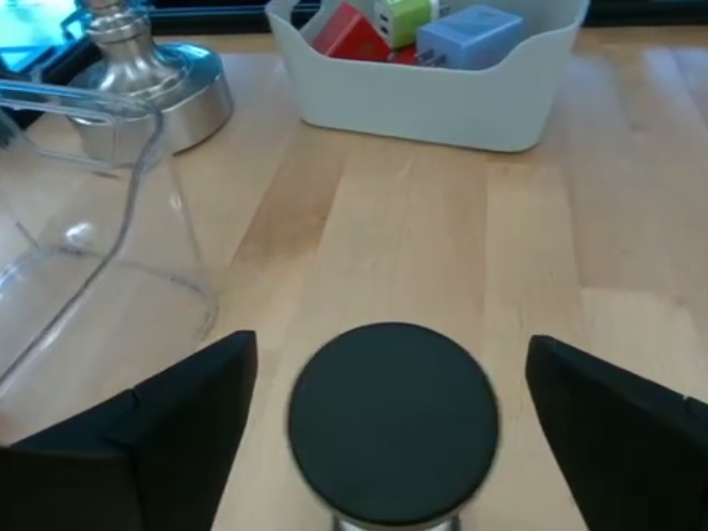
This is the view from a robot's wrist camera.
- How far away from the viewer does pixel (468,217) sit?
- Maybe 28.2 cm.
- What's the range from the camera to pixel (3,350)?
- Roughly 24.7 cm.
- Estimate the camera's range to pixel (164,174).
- I'd estimate 33.9 cm.
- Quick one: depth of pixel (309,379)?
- Roughly 11.1 cm from the viewpoint.
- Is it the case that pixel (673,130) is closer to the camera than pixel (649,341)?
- no
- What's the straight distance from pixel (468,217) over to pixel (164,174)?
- Straight line: 21.4 cm.
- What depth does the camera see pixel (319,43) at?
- Close to 33.6 cm.
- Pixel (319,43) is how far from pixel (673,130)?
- That's roughly 24.7 cm.
